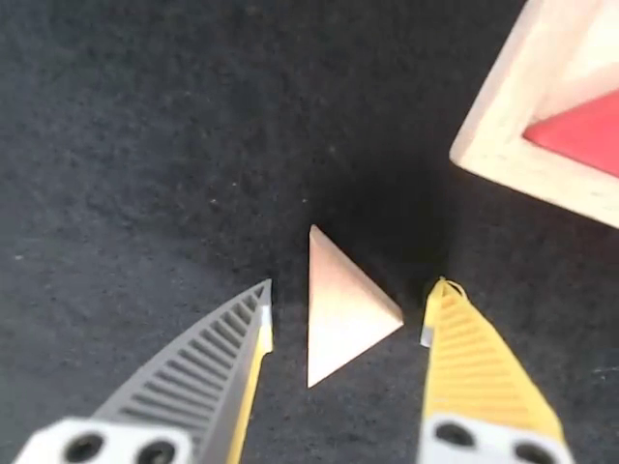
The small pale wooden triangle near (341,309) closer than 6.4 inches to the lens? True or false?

True

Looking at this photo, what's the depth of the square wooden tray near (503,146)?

3.7 inches

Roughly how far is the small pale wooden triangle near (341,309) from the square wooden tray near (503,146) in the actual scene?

2.2 inches

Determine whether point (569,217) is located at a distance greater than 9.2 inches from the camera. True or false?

False

